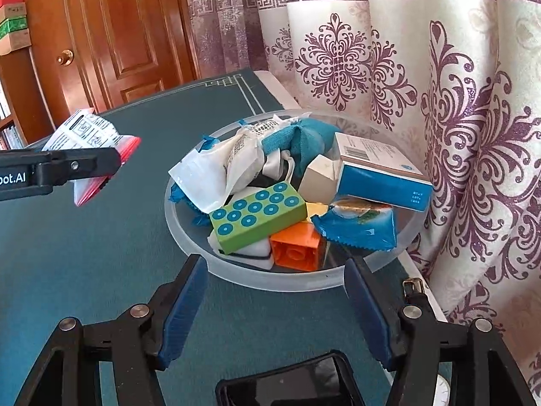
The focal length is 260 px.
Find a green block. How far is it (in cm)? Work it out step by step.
Position in the image: (246, 220)
Endpoints: (216, 234), (300, 196)
Size in the image = √((300 − 216)² + (234 − 196)²) = 92 px
Real size ≈ 5.8 cm
Depth = focal length × real size ÷ size in the image = 260 × 5.8 ÷ 92 = 16.4 cm
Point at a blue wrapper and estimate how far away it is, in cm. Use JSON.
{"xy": [355, 223], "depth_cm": 15.3}
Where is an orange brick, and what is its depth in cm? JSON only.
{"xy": [298, 247], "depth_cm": 16.8}
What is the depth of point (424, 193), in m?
0.15
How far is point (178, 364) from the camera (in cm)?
13.4
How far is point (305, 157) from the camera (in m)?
0.21
